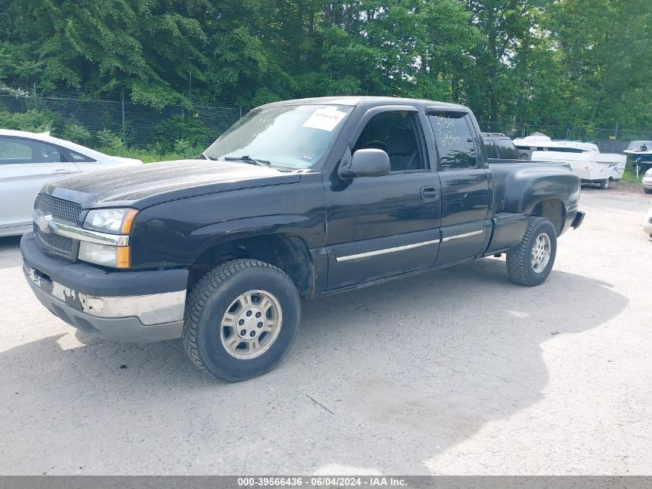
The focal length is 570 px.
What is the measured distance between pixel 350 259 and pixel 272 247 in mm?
615

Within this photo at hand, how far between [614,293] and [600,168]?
14135 mm

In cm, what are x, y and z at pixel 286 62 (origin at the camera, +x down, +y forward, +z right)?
(-795, 2478, -172)

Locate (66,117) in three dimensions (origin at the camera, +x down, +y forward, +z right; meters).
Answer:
(-3.95, 17.75, -8.10)

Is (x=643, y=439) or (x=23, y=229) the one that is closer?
(x=643, y=439)

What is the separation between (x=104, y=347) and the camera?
176 inches

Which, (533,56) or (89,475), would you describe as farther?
(533,56)

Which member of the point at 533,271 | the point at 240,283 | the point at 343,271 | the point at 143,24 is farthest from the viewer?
the point at 143,24

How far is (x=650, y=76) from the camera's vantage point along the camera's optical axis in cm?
3300

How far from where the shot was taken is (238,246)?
419 cm

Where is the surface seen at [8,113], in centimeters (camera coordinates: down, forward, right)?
(-373, 1623, -906)

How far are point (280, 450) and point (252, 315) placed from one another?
3.43ft

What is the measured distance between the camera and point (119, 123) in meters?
18.8

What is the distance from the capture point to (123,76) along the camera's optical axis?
1919cm

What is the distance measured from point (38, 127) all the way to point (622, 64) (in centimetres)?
3052

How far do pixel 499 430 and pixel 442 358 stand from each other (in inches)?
42.4

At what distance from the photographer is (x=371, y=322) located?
207 inches

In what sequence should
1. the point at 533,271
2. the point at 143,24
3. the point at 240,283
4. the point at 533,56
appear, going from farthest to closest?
the point at 533,56 > the point at 143,24 > the point at 533,271 > the point at 240,283

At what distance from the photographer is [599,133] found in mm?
33188

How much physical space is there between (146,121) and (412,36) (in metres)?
12.6

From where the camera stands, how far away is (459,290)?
21.0ft

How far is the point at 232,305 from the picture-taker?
3865mm

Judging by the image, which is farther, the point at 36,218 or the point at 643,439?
the point at 36,218
